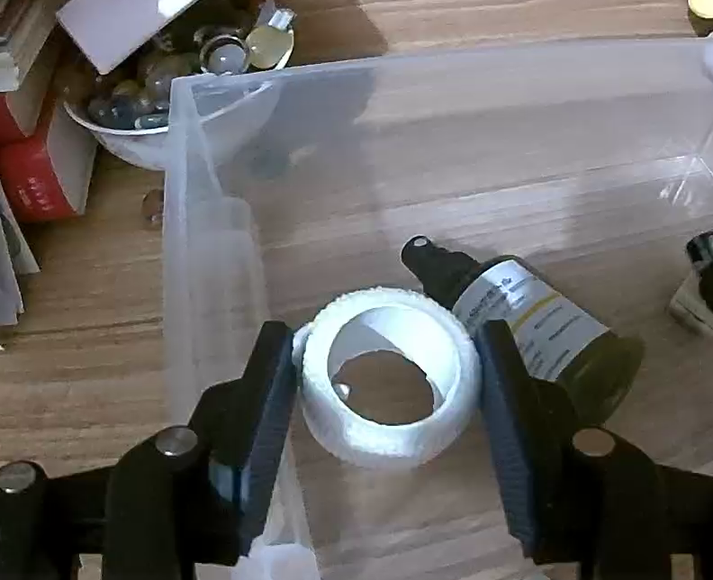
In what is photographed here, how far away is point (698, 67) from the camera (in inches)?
8.08

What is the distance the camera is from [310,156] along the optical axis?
205 millimetres

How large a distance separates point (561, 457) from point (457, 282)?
101 millimetres

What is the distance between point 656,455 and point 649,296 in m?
0.070

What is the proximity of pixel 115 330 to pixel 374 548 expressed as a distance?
12.8cm

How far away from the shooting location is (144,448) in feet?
0.260

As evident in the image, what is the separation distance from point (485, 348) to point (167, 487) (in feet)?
0.221

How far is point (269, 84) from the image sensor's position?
0.569 ft

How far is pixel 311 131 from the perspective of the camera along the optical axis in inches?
7.64

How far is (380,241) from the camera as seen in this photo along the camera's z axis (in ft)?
0.755

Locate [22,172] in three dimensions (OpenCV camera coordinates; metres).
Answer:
(-0.139, -0.042, 0.195)

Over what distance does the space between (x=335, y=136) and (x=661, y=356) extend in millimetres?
154

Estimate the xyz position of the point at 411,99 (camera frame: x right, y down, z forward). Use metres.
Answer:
(0.020, -0.069, 0.191)

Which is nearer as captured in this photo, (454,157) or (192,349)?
(192,349)

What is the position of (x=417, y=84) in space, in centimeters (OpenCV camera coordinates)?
(2.1, -7.2, 18.5)

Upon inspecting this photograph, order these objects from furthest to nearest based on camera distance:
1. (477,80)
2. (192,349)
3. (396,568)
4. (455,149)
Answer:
(455,149) > (477,80) > (396,568) > (192,349)

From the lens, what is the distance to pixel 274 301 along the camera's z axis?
21.4 cm

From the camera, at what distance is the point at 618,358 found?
13.9cm

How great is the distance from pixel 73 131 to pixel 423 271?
0.165 m

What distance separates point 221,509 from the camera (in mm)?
75

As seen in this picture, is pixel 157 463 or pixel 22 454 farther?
pixel 22 454

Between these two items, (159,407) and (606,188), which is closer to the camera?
(159,407)

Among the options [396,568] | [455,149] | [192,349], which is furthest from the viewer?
[455,149]
